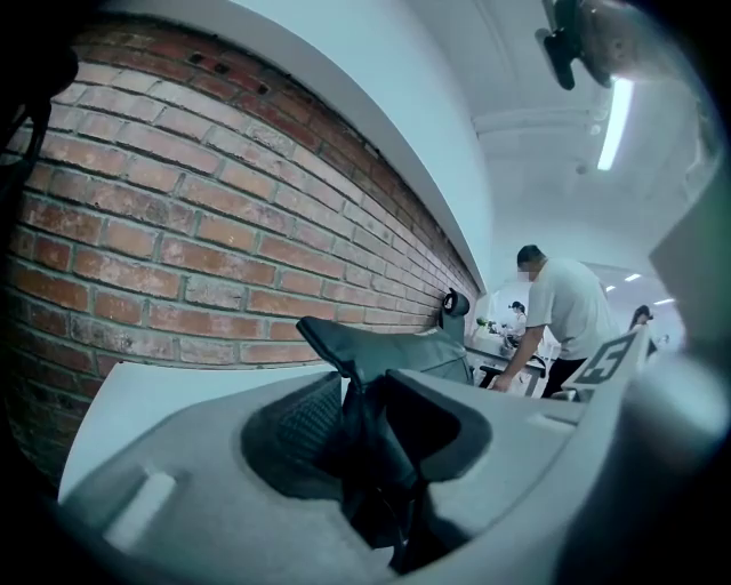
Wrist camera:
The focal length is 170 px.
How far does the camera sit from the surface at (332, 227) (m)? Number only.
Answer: 0.438
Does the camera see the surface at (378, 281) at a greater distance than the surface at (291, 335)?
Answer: yep
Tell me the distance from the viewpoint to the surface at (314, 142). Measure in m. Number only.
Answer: 0.349
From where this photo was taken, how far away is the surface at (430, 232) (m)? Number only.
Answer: 0.852
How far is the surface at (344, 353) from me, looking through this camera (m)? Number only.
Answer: 0.107
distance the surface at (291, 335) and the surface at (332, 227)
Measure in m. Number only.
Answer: 0.295
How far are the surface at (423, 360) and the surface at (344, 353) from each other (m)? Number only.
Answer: 0.090
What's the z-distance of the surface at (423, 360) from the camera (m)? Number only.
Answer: 0.156
